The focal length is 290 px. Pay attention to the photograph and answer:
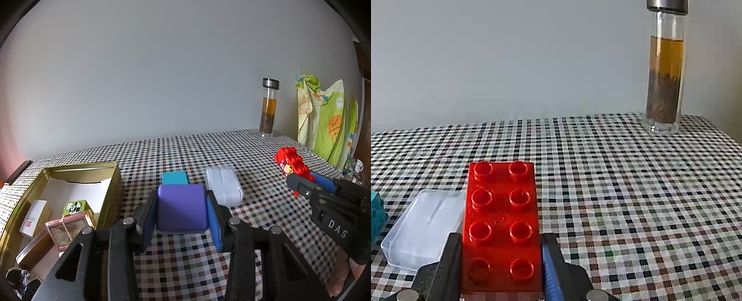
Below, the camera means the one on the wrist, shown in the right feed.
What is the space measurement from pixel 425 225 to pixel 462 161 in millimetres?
142

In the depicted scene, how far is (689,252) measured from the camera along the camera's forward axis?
8.29 inches

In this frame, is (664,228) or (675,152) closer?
(664,228)

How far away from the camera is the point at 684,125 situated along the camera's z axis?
46.2 cm

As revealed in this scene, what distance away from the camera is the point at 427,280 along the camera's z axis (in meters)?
0.08

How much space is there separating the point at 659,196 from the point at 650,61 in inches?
8.75

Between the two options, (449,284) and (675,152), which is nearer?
(449,284)

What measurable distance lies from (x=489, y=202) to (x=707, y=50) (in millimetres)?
507

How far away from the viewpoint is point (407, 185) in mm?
284

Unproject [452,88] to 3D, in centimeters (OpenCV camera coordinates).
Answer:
(-16.0, -10.0, 42.6)

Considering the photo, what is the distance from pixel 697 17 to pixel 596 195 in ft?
1.25

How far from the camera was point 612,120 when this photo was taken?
1.517 ft

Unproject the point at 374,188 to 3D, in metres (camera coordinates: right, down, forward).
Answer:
(-0.202, 0.041, 0.275)

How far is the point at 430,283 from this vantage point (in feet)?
0.25

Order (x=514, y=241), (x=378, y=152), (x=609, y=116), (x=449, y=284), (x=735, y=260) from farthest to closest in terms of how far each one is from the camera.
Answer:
(x=609, y=116) > (x=378, y=152) > (x=735, y=260) > (x=514, y=241) > (x=449, y=284)

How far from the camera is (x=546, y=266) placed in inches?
3.87

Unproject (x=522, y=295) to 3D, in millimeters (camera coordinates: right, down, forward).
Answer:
(-11, 54, 97)

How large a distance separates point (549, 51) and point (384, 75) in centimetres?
26.7

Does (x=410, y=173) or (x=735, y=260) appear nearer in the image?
(x=735, y=260)

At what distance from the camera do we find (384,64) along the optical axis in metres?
0.39

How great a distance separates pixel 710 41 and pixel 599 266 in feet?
1.50

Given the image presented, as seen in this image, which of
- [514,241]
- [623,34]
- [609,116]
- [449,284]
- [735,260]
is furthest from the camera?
[609,116]

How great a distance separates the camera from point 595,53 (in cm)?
43.7
